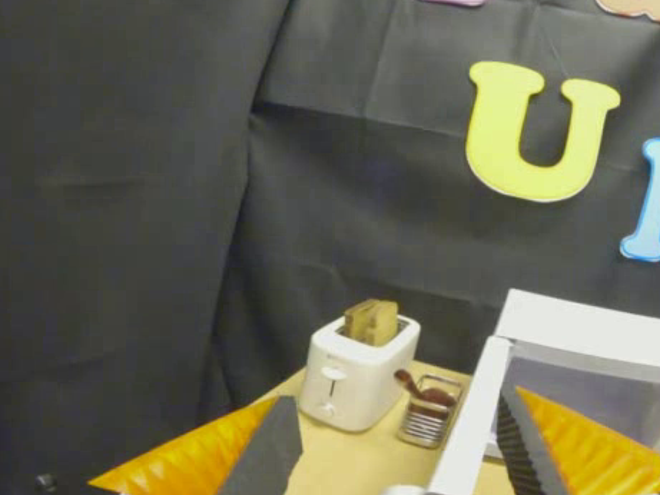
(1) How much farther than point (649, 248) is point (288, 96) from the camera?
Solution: Approximately 20.4 centimetres.
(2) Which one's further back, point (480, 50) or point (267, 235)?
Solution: Point (267, 235).
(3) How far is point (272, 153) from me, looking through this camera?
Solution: Approximately 109.0 centimetres.
